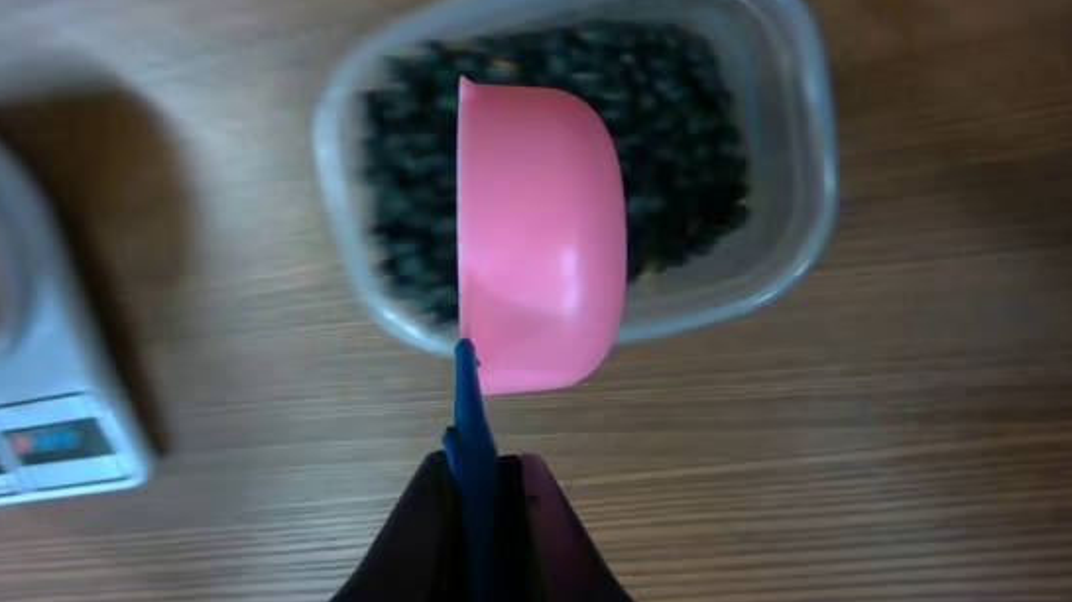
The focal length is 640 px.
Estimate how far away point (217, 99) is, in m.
0.294
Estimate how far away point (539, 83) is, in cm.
22.2
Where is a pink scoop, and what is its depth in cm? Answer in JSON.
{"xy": [539, 170], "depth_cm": 15.2}
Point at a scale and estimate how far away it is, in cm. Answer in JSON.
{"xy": [24, 435], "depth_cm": 33.5}
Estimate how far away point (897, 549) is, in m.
0.296
